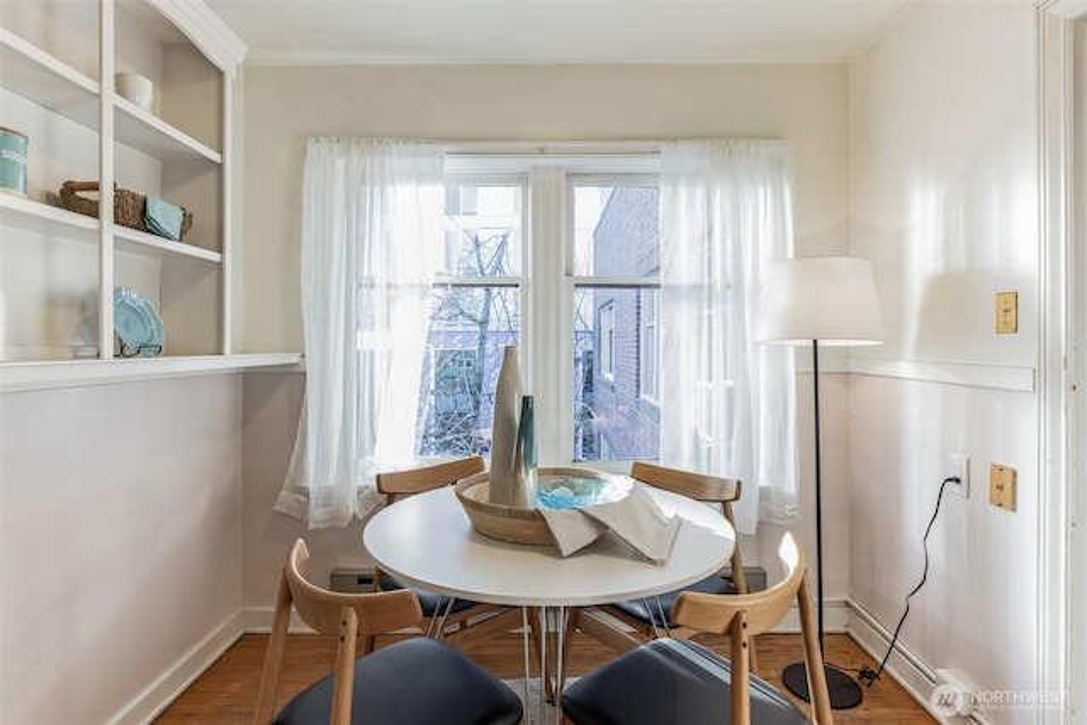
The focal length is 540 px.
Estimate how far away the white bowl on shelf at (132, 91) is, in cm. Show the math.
Endpoints: (115, 77), (154, 98)
Physical size ≈ 13.4 cm
Apparent size = √((154 - 115)² + (98 - 77)²) = 44 px
Depth = focal length × physical size / apparent size = 540 × 13.4 / 44 = 164.5 cm
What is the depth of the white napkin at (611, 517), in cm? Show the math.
Endpoints: (540, 511), (679, 523)
Physical size ≈ 31.7 cm
Apparent size = √((679 - 540)² + (523 - 511)²) = 140 px
Depth = focal length × physical size / apparent size = 540 × 31.7 / 140 = 122.3 cm
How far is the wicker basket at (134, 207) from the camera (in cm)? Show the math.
Endpoints: (60, 188), (193, 226)
Physical size ≈ 39.7 cm
Apparent size = √((193 - 60)² + (226 - 188)²) = 138 px
Depth = focal length × physical size / apparent size = 540 × 39.7 / 138 = 155.3 cm
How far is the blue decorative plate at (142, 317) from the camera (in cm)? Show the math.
Endpoints: (128, 287), (128, 357)
Physical size ≈ 21.7 cm
Apparent size = 357 - 287 = 70 px
Depth = focal length × physical size / apparent size = 540 × 21.7 / 70 = 167.4 cm
